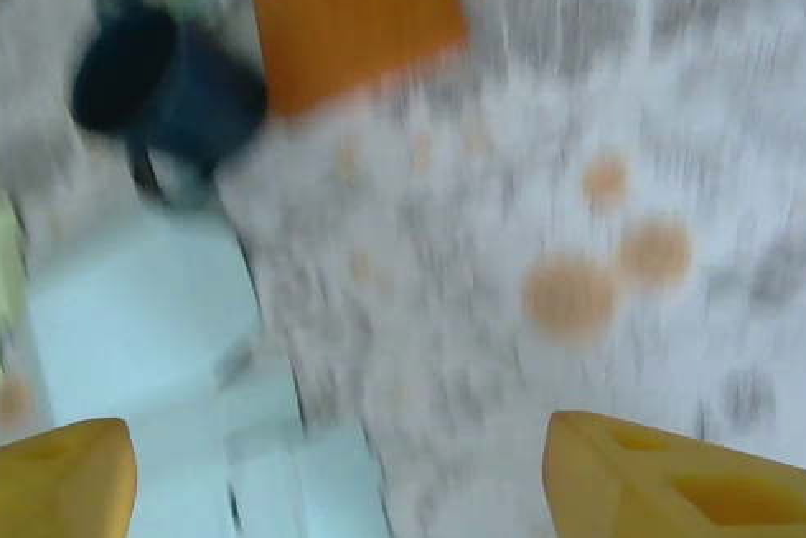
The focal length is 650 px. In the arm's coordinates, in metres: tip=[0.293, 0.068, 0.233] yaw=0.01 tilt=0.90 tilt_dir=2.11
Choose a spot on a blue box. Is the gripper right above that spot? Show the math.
Blue box: at (147, 319)
Going straight down, the gripper lands at: (613, 414)
Gap right in the picture ≈ -0.275 m
Gap up in the picture ≈ 0.062 m
Picture right, in the arm's axes = (cos(yaw), sin(yaw)) = (cos(0.01), sin(0.01)) = (1.000, 0.010)
Picture up, in the arm's axes = (-sin(yaw), cos(yaw)) = (-0.010, 1.000)
Move = gap right × picture right + gap up × picture up = -0.275 × (1.000, 0.010) + 0.062 × (-0.010, 1.000) = (-0.276, 0.059) m
Target = tip + move = (0.293, 0.068) + (-0.276, 0.059) = (0.017, 0.127) m
Length of the move = √((-0.276)² + 0.059²) = 0.282 m
Lined up (within 0.02 m)? 0.282 ≥ 0.02, so no
